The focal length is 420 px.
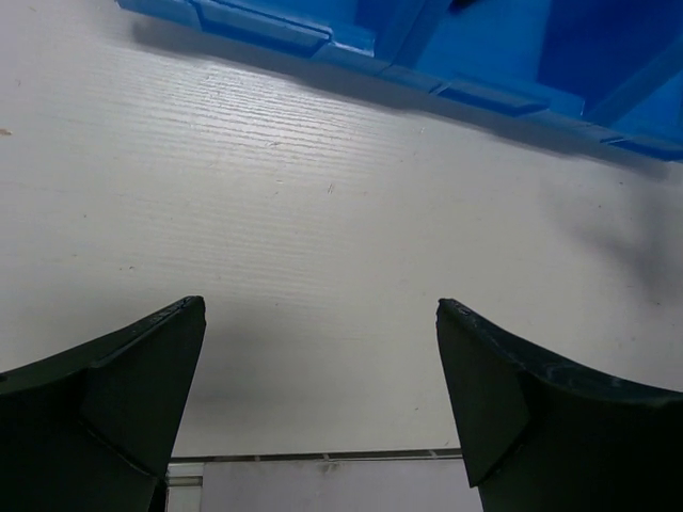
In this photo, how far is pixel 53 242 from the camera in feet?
0.843

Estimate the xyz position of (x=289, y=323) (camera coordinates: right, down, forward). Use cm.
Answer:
(-3.2, 4.6, 30.4)

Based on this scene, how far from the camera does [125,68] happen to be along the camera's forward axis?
10.00 inches

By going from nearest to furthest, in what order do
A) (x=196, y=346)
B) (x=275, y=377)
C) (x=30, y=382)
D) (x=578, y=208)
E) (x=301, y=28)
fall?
1. (x=30, y=382)
2. (x=196, y=346)
3. (x=301, y=28)
4. (x=275, y=377)
5. (x=578, y=208)

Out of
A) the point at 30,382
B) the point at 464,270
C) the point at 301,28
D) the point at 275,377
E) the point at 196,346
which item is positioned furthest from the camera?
the point at 464,270

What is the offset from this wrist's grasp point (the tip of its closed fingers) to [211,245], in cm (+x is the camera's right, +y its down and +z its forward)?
(-7.7, -2.6, 13.3)

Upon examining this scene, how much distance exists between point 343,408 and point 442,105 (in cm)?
24.3

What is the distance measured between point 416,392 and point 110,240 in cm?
25.3

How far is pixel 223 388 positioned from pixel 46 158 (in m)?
0.186

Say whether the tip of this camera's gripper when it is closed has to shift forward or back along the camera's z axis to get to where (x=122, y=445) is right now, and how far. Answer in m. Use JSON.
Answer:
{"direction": "back", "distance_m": 0.056}

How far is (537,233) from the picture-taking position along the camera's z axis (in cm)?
35.1

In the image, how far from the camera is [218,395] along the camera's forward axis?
11.72 inches

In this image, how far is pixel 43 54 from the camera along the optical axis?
0.242 m

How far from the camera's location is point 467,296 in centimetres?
34.1

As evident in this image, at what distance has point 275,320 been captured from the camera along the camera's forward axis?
0.988 ft

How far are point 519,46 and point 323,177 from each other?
0.185 m

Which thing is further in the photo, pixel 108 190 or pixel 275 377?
pixel 275 377

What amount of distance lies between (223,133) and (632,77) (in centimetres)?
26.0

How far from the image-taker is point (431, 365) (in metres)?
0.341

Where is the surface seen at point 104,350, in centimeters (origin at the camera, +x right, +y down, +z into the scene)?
(-5.2, 2.0, 9.3)

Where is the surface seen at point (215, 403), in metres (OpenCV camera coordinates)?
(-0.084, 0.103, 0.298)

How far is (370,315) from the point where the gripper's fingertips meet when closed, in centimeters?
17.6

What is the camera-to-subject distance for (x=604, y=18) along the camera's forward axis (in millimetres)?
284

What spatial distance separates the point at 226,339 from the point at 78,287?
3.93 inches

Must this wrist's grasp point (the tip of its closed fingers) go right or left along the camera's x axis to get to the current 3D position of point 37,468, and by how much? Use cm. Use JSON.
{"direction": "left", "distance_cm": 4.3}

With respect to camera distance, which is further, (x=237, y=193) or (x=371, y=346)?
(x=371, y=346)

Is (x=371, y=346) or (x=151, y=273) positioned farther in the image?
(x=371, y=346)
